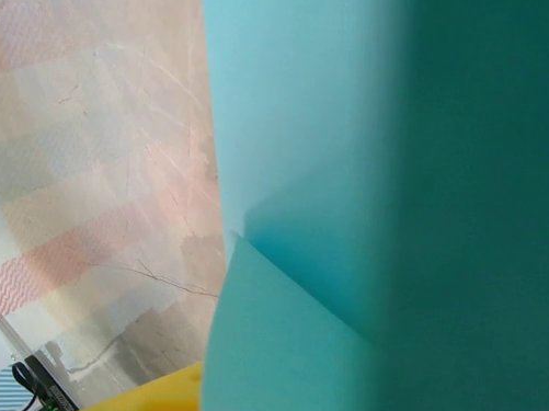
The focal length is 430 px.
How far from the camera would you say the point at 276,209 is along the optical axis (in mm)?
70

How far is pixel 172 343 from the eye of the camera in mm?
138

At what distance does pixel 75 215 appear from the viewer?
14.9cm

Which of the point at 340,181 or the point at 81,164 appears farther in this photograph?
the point at 81,164

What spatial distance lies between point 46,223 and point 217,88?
0.485 feet

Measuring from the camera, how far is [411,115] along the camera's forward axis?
0.048m

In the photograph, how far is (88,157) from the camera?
4.65 inches

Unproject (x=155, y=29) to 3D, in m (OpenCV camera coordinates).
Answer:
(-0.021, -0.031, 0.074)

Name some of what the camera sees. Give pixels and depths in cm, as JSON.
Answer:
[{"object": "paper", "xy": [345, 111], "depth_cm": 5.3}]

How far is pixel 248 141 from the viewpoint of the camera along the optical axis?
0.067 meters

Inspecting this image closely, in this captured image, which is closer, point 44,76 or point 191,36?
point 191,36

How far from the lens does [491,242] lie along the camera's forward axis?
0.049 meters

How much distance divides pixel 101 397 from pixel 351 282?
277 mm

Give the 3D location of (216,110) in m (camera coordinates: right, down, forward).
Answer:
(-0.009, -0.015, 0.069)

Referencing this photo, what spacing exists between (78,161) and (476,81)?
0.372 feet

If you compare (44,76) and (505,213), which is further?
(44,76)

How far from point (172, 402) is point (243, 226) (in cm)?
3.1

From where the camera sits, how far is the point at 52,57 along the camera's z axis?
107 millimetres
